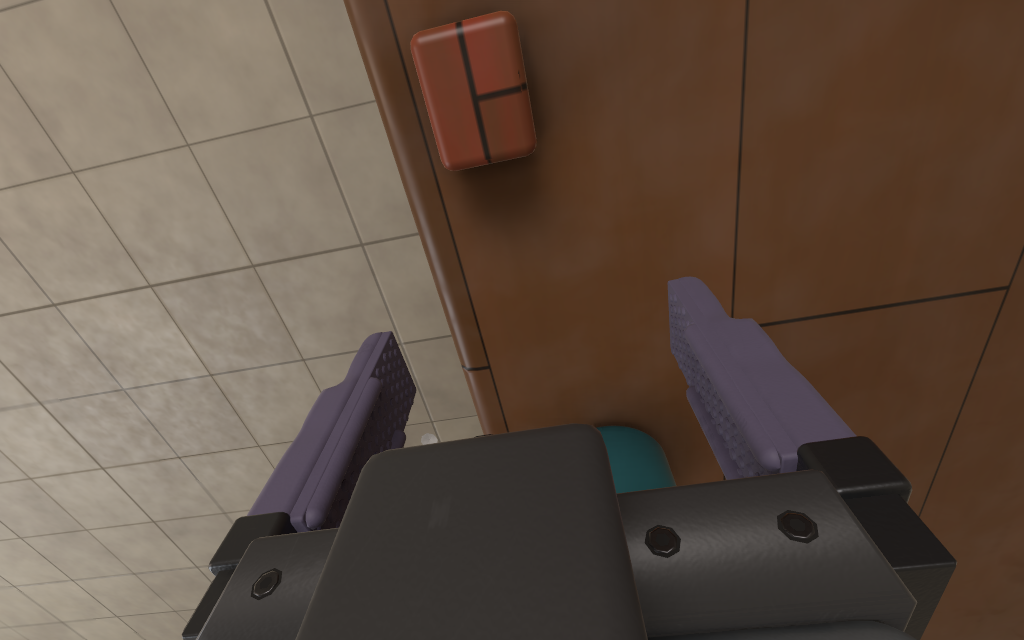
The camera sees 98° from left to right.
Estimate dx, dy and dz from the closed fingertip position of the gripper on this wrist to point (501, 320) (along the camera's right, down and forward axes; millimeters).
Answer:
(-13, -7, 92)

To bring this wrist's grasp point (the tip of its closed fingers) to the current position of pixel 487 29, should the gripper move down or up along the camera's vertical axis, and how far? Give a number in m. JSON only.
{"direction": "up", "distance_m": 0.109}

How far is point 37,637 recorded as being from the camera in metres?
2.183

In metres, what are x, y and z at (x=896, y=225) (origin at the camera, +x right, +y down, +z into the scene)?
(0.189, -0.046, 0.218)

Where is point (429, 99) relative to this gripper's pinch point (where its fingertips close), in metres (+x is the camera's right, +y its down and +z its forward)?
(-0.038, -0.090, 0.010)

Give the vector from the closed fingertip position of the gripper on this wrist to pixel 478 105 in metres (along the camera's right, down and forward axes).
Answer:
(-0.020, -0.088, 0.010)

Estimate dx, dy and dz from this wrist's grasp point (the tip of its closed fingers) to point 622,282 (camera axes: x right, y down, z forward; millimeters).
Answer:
(52, -27, 79)

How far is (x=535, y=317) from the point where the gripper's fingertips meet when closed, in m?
0.092

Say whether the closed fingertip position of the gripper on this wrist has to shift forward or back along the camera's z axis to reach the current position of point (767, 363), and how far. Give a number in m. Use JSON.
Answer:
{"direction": "back", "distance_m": 0.057}

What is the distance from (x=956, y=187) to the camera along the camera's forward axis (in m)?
0.208

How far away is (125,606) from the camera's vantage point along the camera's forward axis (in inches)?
79.29

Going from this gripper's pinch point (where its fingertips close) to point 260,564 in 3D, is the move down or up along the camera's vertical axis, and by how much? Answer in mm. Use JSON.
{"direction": "down", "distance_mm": 33}

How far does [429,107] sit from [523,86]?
0.120 feet

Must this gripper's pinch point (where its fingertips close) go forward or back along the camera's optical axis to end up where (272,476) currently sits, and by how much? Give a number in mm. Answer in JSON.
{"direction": "back", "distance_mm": 53}

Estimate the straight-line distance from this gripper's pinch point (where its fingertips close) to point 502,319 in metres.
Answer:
0.093

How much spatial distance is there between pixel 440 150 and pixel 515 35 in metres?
0.049

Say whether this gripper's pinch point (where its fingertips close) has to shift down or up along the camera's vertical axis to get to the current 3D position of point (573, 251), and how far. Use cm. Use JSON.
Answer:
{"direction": "up", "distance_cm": 4.2}

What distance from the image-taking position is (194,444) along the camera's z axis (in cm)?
147.7

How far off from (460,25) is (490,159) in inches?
1.82

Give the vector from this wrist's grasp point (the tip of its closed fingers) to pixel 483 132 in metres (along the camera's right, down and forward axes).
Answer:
(-0.018, -0.080, 0.015)
